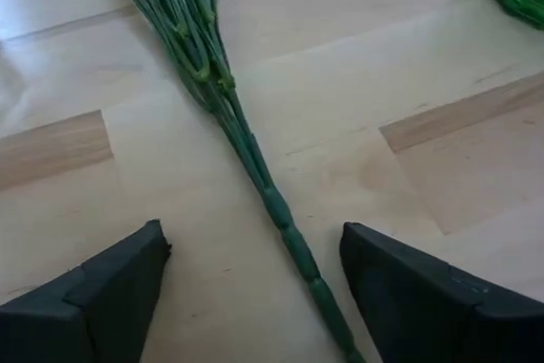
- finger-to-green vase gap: 0.15 m
